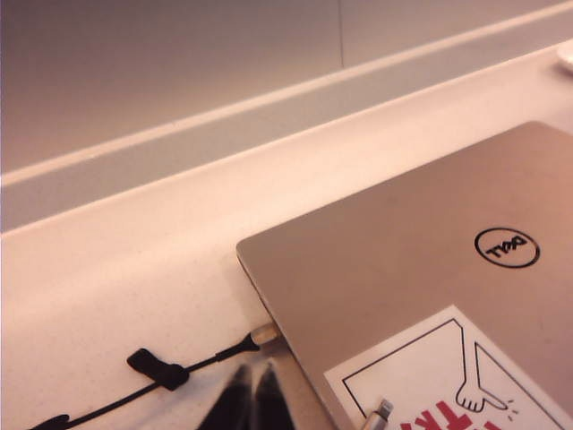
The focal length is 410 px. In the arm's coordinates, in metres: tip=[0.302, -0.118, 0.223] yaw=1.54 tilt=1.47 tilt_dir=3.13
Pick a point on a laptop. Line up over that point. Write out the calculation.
Laptop: at (466, 235)
Where the gripper would land: below the picture
Gap right in the picture: about 0.115 m
Gap up in the picture: about 0.178 m
Picture right, in the arm's axes = (cos(yaw), sin(yaw)) = (cos(1.54), sin(1.54)) = (0.031, 1.000)
Picture up, in the arm's axes = (-sin(yaw), cos(yaw)) = (-1.000, 0.031)
Move = gap right * picture right + gap up * picture up = 0.115 * (0.031, 1.000) + 0.178 * (-1.000, 0.031) = (-0.174, 0.121) m
Goal = tip + move = (0.302, -0.118) + (-0.174, 0.121) = (0.128, 0.003) m
Length of the move = sqrt((-0.174)^2 + 0.121^2) = 0.212 m
Lined up before the move (within 0.02 m)? 0.212 >= 0.02, so no
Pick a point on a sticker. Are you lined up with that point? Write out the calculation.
Sticker: at (444, 376)
Where the gripper would land: below the picture
Gap right in the picture: about 0.069 m
Gap up in the picture: about 0.072 m
Picture right, in the arm's axes = (cos(yaw), sin(yaw)) = (cos(1.54), sin(1.54)) = (0.031, 1.000)
Picture up, in the arm's axes = (-sin(yaw), cos(yaw)) = (-1.000, 0.031)
Move = gap right * picture right + gap up * picture up = 0.069 * (0.031, 1.000) + 0.072 * (-1.000, 0.031) = (-0.070, 0.071) m
Goal = tip + move = (0.302, -0.118) + (-0.070, 0.071) = (0.232, -0.047) m
Length of the move = sqrt((-0.070)^2 + 0.071^2) = 0.100 m
Lined up (within 0.02 m)? 0.100 >= 0.02, so no
